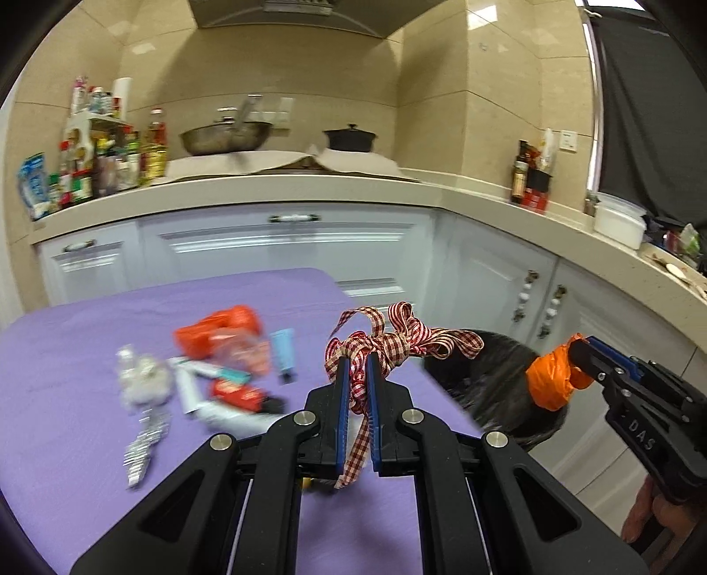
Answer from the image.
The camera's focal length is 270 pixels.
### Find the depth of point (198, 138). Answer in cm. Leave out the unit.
59.1

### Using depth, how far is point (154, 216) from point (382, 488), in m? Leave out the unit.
0.664

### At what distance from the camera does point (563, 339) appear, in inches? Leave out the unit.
16.5

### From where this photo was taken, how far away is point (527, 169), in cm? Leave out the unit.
73.3

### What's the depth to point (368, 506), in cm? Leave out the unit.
14.9

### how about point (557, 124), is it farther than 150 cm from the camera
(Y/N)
N.

